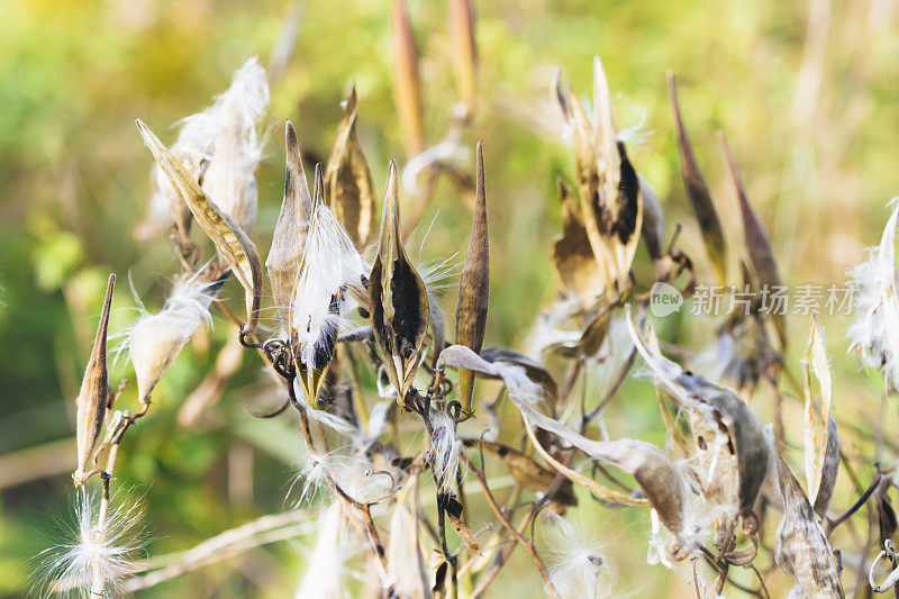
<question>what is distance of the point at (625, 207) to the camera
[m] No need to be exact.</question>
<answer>Looks like 0.36 metres.</answer>
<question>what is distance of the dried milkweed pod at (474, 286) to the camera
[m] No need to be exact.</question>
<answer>Looks like 0.30 metres.</answer>
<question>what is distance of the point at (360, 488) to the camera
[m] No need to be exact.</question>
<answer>Looks like 0.32 metres.</answer>
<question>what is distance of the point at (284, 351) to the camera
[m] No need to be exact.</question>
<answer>Looks like 0.30 metres.</answer>
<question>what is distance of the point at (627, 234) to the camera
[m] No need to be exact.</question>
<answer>Looks like 0.37 metres.</answer>
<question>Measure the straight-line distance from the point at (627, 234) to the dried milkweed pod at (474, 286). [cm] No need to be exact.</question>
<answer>I get 9 centimetres.</answer>
